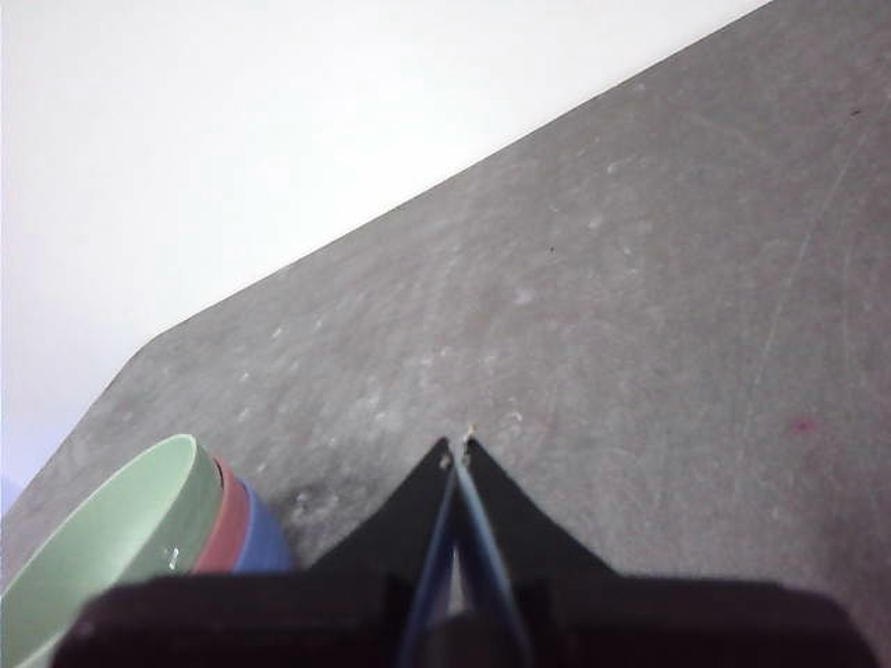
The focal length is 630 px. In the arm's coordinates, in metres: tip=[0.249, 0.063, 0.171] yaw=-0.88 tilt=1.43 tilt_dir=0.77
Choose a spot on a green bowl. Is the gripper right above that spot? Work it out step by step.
Green bowl: at (105, 535)
Spot straight below the gripper: below the image
Gap right in the image: about -0.301 m
Gap up in the image: about 0.175 m
Image right, in the arm's axes = (cos(yaw), sin(yaw)) = (cos(-0.88), sin(-0.88)) = (0.637, -0.771)
Image up, in the arm's axes = (-sin(yaw), cos(yaw)) = (0.771, 0.637)
Move = gap right * image right + gap up * image up = -0.301 * (0.637, -0.771) + 0.175 * (0.771, 0.637) = (-0.057, 0.344) m
Goal = tip + move = (0.249, 0.063) + (-0.057, 0.344) = (0.192, 0.407) m
Length of the move = sqrt((-0.057)^2 + 0.344^2) = 0.349 m
Lined up (within 0.02 m)? 0.349 >= 0.02, so no
